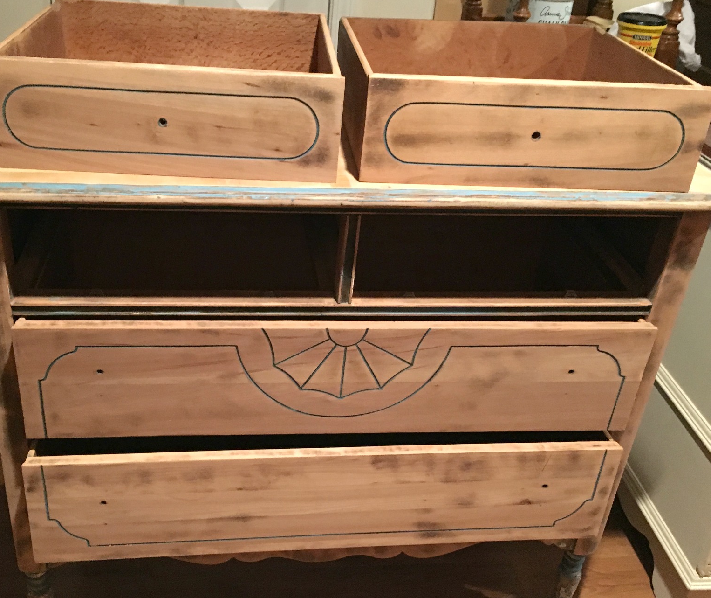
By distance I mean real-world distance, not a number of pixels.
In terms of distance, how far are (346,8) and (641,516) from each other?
1.41 meters

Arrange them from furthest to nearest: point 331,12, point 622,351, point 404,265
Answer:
point 331,12 → point 404,265 → point 622,351

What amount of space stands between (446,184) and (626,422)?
1.53 ft

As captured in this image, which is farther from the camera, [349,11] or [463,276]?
[349,11]

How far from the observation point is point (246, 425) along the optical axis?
104 centimetres

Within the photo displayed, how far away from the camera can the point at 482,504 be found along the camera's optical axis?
3.75ft

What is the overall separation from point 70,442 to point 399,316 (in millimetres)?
531

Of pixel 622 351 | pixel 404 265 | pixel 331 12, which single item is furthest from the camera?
pixel 331 12

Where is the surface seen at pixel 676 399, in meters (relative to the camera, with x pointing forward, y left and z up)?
(1.43, -0.59, -0.18)

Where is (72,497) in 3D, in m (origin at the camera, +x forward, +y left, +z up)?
(1.02, 0.38, -0.27)

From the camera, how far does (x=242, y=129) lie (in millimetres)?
870

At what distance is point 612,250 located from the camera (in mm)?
1171

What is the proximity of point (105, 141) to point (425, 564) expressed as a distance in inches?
39.1

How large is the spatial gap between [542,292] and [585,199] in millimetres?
181

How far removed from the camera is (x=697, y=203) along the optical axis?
959mm

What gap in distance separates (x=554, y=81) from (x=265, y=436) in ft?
2.11

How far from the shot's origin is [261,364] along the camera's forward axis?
984 millimetres

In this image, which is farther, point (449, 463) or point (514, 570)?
point (514, 570)

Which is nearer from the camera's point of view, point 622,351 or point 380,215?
point 622,351

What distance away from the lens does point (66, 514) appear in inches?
40.8

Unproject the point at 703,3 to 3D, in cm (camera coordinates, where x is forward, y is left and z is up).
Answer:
(223, -98, 83)

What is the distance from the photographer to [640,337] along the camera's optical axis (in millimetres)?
1044

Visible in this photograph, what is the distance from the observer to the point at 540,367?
1.05 meters
